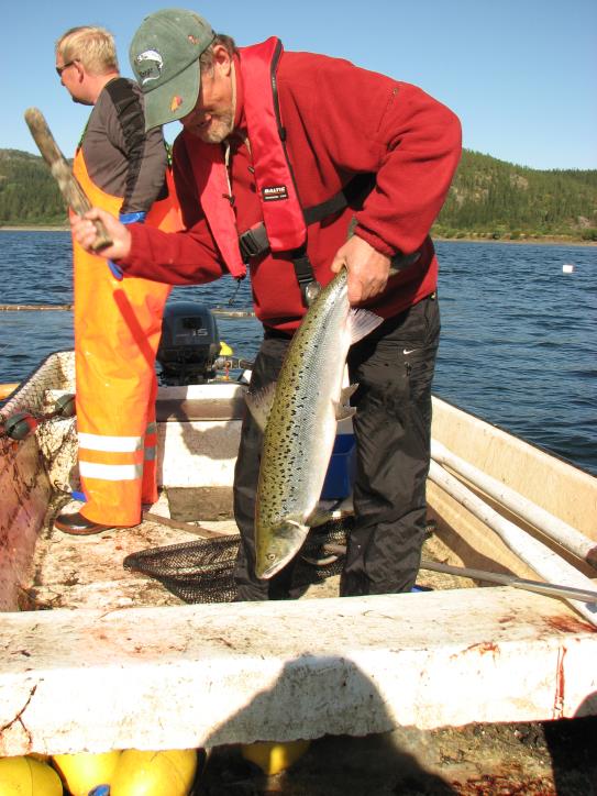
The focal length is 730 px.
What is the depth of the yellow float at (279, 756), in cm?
269.7
